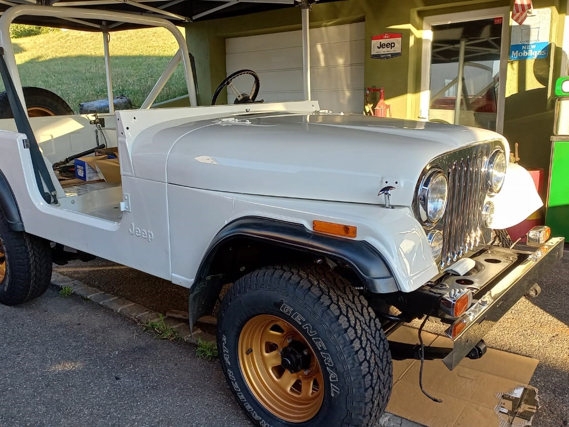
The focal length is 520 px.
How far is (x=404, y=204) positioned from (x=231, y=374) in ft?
3.83

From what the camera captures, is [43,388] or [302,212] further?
[43,388]

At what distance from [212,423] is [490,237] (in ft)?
5.68

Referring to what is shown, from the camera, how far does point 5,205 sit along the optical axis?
3.59 metres

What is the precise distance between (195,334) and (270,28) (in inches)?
220

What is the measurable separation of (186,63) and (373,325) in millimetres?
3042

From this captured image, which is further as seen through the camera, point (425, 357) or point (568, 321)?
point (568, 321)

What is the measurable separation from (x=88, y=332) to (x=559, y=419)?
2.87m

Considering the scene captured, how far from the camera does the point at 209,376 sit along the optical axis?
2.99 m

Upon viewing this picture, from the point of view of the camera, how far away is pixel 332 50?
7.38m

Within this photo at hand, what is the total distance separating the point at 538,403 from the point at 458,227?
99 centimetres

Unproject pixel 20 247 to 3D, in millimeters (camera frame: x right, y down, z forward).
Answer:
(-1843, 238, 3700)

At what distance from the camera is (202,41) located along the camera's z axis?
8615 mm

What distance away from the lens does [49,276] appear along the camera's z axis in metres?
3.95

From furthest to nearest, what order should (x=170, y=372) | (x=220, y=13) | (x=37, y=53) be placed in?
(x=37, y=53), (x=220, y=13), (x=170, y=372)

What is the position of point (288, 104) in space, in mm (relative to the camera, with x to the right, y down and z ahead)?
(31, -769, 3696)

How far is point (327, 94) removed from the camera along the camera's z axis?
25.0ft

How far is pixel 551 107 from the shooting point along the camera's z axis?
548 cm

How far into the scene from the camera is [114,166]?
13.0 feet

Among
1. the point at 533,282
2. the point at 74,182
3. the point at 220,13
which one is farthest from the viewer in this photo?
the point at 220,13

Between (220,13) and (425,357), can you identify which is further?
(220,13)

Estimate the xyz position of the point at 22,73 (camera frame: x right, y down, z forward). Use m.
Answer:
(-9.76, -5.22, 19.80)

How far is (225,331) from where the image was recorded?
2443mm
